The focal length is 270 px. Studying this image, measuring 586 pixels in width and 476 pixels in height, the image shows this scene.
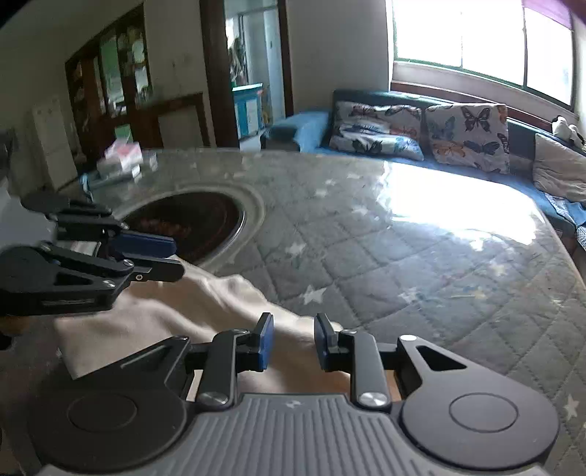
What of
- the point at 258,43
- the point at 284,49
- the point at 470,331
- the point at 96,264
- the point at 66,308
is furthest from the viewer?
the point at 258,43

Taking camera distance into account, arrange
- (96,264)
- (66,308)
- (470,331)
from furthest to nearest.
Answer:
(470,331) → (96,264) → (66,308)

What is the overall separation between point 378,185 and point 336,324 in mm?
292

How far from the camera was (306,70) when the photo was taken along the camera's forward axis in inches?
70.23

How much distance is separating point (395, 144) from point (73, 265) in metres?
1.68

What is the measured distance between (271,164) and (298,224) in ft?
0.78

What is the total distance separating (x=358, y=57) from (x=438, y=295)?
6.742ft

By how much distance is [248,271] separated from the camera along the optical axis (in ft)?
0.91

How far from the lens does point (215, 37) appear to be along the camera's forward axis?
73.38 inches

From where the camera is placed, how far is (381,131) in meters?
1.57

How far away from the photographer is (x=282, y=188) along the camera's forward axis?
429mm

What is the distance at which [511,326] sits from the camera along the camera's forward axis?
19.1 centimetres

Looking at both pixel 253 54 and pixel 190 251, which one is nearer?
pixel 190 251

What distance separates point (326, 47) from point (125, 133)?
2744mm

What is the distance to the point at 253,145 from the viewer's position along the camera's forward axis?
2981mm

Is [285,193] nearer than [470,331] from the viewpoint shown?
No

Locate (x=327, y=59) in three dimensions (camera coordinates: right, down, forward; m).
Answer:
(0.260, -1.491, 1.675)

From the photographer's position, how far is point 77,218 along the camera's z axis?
0.548 ft

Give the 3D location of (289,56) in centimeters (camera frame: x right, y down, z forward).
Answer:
(-2.9, -158.7, 175.1)

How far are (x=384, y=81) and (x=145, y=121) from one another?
2.28 metres

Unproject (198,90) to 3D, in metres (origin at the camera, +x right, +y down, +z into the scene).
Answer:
(-0.921, -1.600, 2.178)

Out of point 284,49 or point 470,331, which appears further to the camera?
point 284,49

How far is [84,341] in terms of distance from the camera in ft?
0.60
